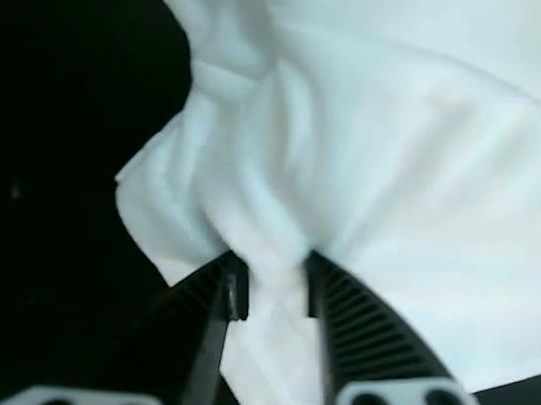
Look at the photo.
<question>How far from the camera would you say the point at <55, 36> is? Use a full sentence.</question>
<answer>Relative to the camera, the point at <55, 36> sits at a depth of 10.0 centimetres.</answer>
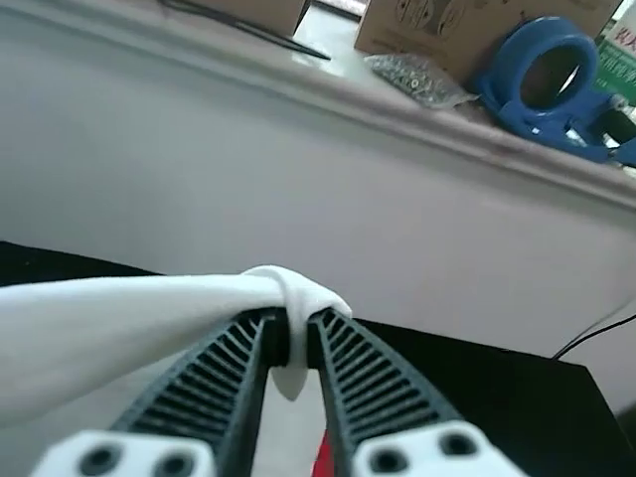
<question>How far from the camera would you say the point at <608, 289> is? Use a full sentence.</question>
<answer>Relative to the camera, the point at <608, 289> sits at a depth of 48.3 centimetres.</answer>
